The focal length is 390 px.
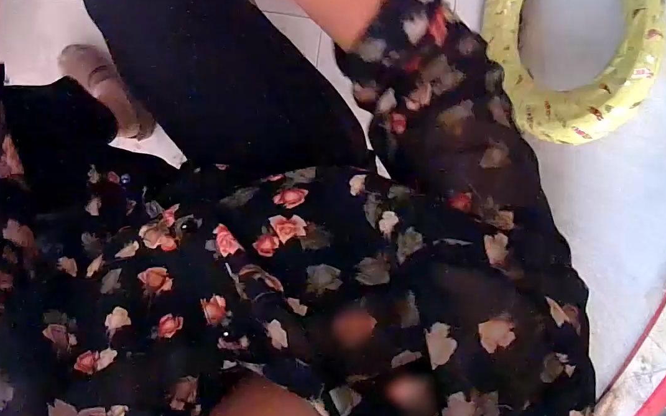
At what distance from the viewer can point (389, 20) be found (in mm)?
218

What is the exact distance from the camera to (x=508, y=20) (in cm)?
70.7

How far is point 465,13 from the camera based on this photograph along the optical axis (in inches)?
30.30

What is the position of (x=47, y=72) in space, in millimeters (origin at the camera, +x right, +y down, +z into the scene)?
(-634, -291, 643)

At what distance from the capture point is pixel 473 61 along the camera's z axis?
0.245 meters

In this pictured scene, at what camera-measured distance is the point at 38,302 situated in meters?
0.202

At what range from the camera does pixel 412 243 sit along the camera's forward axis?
0.665 ft

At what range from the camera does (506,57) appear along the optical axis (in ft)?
2.330

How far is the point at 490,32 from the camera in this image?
2.409 ft

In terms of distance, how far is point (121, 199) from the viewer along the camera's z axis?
37.3 cm
